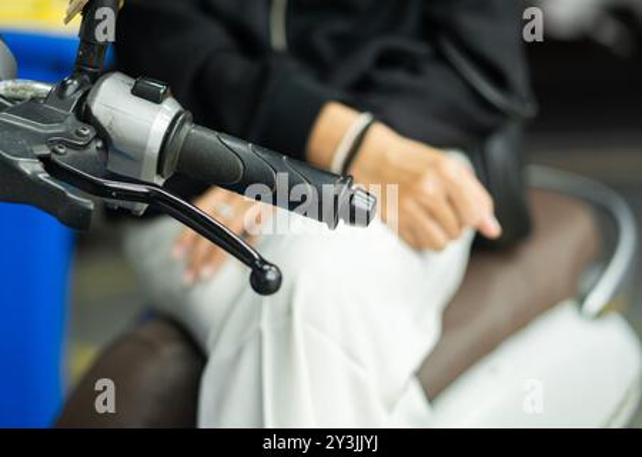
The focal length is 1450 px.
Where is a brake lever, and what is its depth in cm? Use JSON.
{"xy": [176, 210], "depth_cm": 89.1}
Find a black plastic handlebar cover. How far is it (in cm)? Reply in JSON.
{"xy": [271, 177], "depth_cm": 90.4}
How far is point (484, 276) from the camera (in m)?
1.342
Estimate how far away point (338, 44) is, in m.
1.348
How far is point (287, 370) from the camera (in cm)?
109.9
